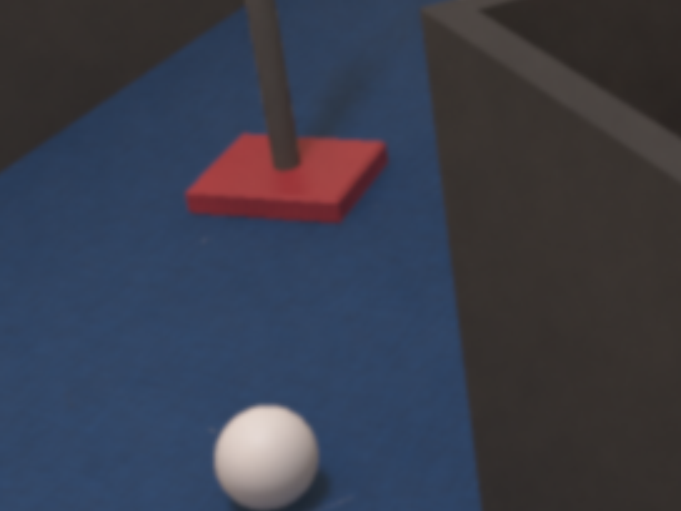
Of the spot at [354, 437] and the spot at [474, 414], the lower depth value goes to the spot at [474, 414].
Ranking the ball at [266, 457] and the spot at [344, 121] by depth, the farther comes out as the spot at [344, 121].
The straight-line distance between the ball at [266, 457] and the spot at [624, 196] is 26.1 cm.
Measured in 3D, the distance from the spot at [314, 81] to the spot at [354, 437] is 37.9 cm.
